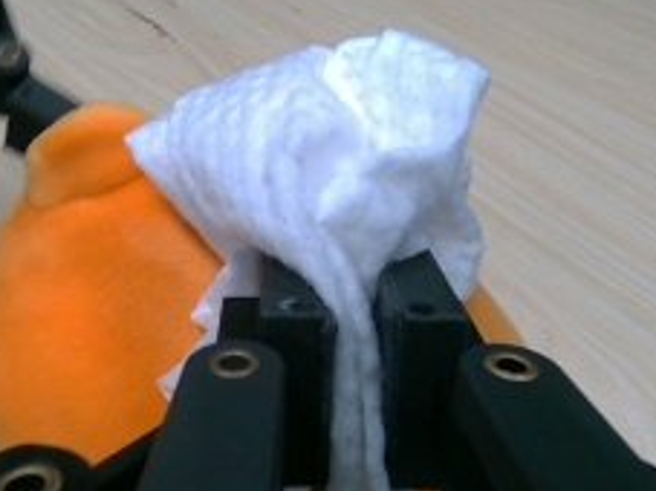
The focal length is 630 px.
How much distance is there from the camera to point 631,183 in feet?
0.974

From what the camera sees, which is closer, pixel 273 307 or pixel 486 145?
pixel 273 307

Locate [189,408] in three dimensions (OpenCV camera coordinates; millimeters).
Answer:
(-14, 16, 61)

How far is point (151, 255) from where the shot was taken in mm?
107

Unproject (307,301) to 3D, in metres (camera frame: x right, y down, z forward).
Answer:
(-0.003, 0.007, 0.080)

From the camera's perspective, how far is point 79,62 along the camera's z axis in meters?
0.341

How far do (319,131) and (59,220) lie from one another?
5.7 centimetres

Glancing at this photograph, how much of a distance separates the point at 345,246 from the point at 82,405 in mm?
50

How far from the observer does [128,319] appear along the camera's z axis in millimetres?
106

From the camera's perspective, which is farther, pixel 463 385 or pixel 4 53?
pixel 4 53

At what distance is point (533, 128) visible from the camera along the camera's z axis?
321 millimetres

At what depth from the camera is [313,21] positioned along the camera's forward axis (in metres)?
0.385

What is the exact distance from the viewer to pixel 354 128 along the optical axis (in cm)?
8.7

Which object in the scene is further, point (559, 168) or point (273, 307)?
point (559, 168)

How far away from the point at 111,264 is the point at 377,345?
51 millimetres

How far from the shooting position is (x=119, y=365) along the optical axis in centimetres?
10.3

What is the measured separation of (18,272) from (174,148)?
0.136 feet

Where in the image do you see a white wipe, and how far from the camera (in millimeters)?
(339, 160), 87 millimeters
